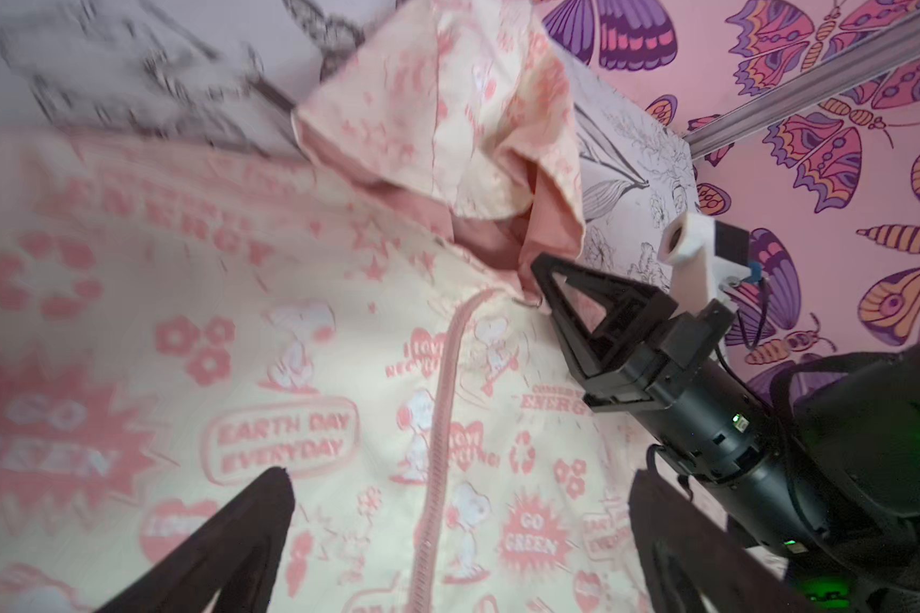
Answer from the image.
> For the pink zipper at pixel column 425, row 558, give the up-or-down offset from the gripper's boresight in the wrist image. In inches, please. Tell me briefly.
Around 5.7 in down, I think.
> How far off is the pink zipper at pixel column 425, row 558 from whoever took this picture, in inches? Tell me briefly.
8.4 in, roughly.
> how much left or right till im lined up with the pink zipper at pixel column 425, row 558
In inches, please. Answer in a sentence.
It comes to 0.9 in to the left.
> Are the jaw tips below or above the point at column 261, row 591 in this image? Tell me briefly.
In the image, the jaw tips are above the point at column 261, row 591.
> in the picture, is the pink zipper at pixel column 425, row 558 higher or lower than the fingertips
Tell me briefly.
The pink zipper at pixel column 425, row 558 is lower in the picture.
